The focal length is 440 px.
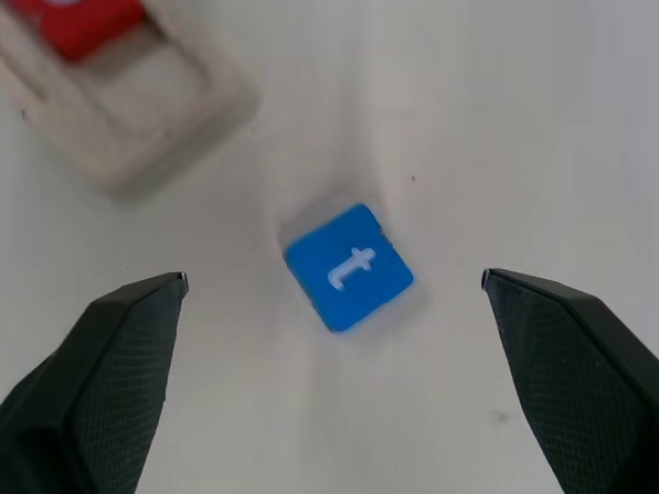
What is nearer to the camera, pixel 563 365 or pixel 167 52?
pixel 563 365

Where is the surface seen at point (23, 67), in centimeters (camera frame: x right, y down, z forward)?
(-9.4, -5.5, 13.1)

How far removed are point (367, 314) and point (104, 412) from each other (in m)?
0.092

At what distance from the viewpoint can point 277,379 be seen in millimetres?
145

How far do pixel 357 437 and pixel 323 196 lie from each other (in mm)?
84

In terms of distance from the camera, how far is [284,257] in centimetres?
15.0

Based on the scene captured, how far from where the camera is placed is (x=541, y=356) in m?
0.080

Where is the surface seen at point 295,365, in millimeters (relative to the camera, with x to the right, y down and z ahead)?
(-12, 40, 146)

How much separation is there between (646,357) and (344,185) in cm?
11.2

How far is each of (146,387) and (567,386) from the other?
0.073 metres

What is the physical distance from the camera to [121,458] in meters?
0.068

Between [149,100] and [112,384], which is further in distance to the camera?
[149,100]

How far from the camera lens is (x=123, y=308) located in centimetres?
7.2

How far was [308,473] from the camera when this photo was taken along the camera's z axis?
144mm

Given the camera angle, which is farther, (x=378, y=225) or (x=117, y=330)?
(x=378, y=225)

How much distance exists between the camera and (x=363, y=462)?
0.145 m

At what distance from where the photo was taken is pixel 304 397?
0.476 feet

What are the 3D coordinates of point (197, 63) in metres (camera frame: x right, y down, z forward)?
(-0.045, -0.063, 0.148)

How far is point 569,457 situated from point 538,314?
24 mm

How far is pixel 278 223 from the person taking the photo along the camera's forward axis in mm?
154

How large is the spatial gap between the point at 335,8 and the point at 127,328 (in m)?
0.146
